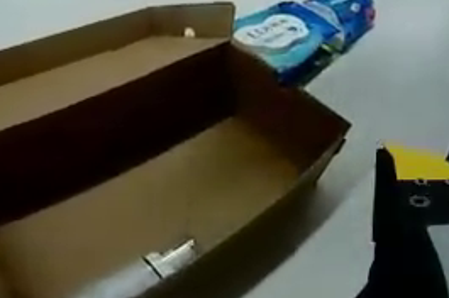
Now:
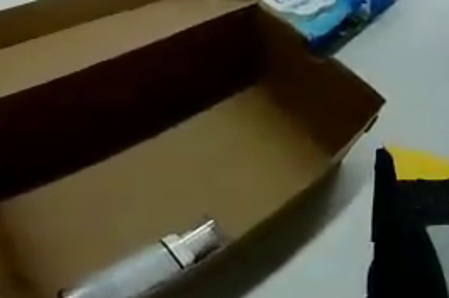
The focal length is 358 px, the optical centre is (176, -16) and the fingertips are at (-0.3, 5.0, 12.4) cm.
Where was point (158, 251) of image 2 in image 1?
[142, 268]
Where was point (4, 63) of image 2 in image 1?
out of view
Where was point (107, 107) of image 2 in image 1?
[95, 139]
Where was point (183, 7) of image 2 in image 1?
[163, 46]
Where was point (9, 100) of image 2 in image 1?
[4, 134]
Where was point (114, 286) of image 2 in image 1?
out of view
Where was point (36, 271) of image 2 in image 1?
[32, 288]
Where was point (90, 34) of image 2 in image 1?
[78, 72]
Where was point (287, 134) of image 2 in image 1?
[261, 160]
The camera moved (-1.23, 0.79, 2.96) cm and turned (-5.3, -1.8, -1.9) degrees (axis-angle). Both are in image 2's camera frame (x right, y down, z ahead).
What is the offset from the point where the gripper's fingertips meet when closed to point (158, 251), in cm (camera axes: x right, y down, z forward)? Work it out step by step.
In image 1: (142, 268)
Lens distortion: too large to triangulate
Estimated depth ≈ 18.7 cm
Right of the camera ≈ -1.2 cm
Down from the camera ≈ 17.5 cm
Offset = (right, down, depth) - fingertips = (-1.2, 17.5, 18.7) - (-0.3, 5.0, 12.4) = (-0.9, 12.5, 6.3) cm
Between the fingers? no
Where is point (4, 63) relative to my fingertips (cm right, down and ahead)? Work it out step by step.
In image 1: out of view, so can't triangulate
Estimated depth ≈ 28.9 cm
Right of the camera ≈ -15.4 cm
Down from the camera ≈ 7.1 cm
Offset = (right, down, depth) - fingertips = (-15.4, 7.1, 28.9) - (-0.3, 5.0, 12.4) = (-15.1, 2.1, 16.5) cm
Between the fingers? no
